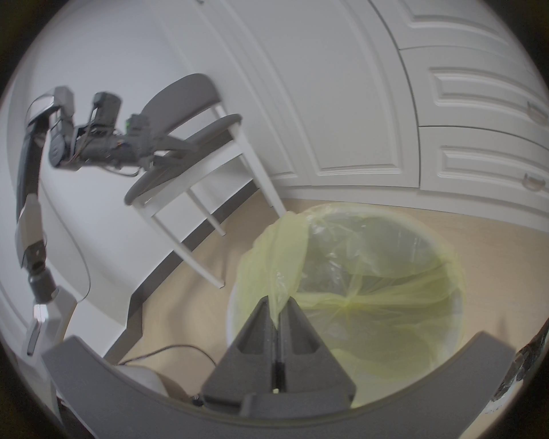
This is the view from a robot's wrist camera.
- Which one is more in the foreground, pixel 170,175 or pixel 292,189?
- pixel 170,175
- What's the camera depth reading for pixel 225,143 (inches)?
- 12.4 inches
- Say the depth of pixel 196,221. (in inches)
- 34.6 inches
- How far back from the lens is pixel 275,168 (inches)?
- 26.7 inches
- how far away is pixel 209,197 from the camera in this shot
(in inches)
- 35.5 inches
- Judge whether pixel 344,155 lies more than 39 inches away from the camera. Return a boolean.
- false
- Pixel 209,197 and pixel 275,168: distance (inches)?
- 19.2 inches
